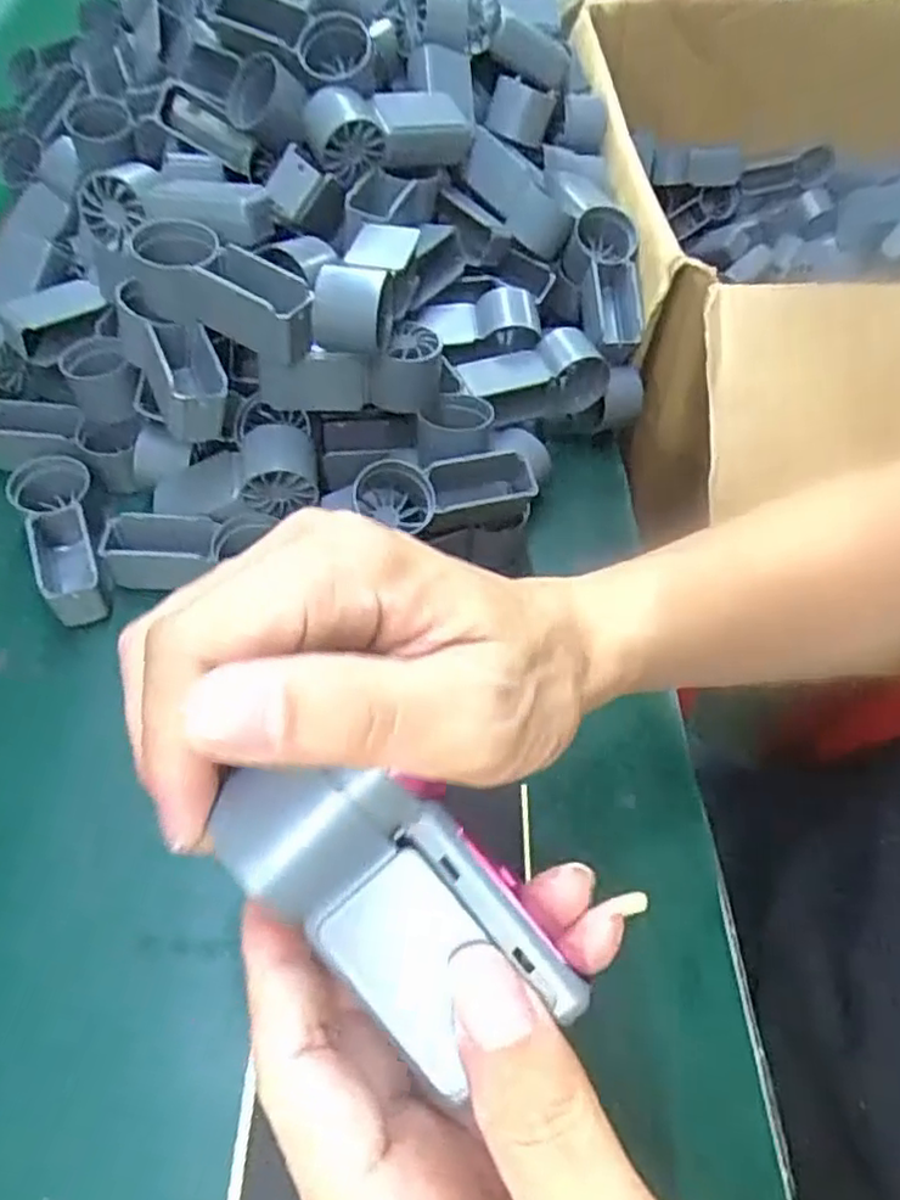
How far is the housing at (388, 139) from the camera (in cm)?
45.2
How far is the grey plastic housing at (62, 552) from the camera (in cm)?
40.9
